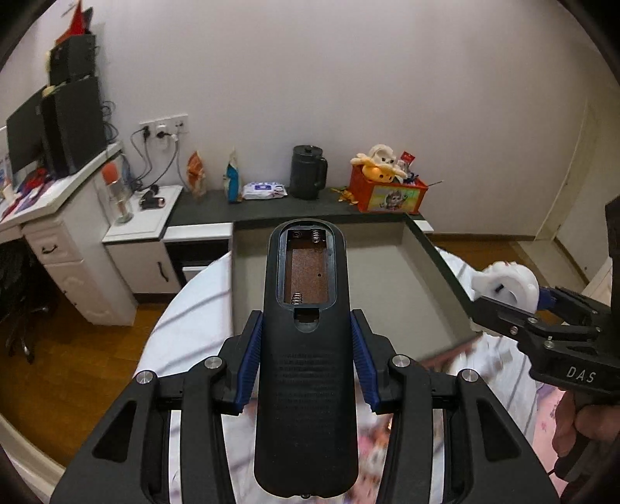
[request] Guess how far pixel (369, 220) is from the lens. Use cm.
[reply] 36.2 cm.
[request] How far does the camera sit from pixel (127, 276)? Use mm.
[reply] 876 mm.
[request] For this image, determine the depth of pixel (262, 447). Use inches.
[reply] 2.9 in.
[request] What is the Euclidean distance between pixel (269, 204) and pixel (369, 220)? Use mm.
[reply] 716 mm.
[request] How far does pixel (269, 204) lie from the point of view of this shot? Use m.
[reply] 1.011 m.
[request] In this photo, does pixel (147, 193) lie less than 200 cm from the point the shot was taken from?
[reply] Yep.
